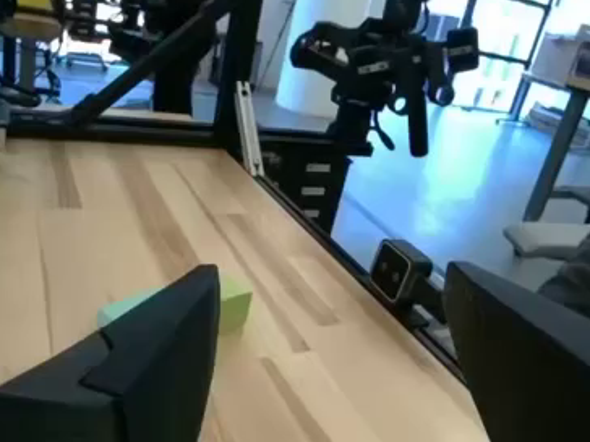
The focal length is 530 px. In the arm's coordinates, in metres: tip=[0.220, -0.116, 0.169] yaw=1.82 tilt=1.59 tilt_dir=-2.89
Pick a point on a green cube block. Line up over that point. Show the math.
Green cube block: pixel (237, 295)
Where the gripper would land: below the picture
Error right in the picture ≈ -0.014 m
Error up in the picture ≈ 0.247 m
Picture right, in the arm's axes = (cos(yaw), sin(yaw)) = (cos(1.82), sin(1.82)) = (-0.247, 0.969)
Picture up, in the arm's axes = (-sin(yaw), cos(yaw)) = (-0.969, -0.247)
Move = error right × picture right + error up × picture up = -0.014 × (-0.247, 0.969) + 0.247 × (-0.969, -0.247) = (-0.236, -0.075) m
Goal = tip + move = (0.220, -0.116) + (-0.236, -0.075) = (-0.016, -0.191) m
Distance to move = √((-0.236)² + (-0.075)²) = 0.248 m
Lined up to begin with (within 0.02 m)? 0.248 ≥ 0.02, so no
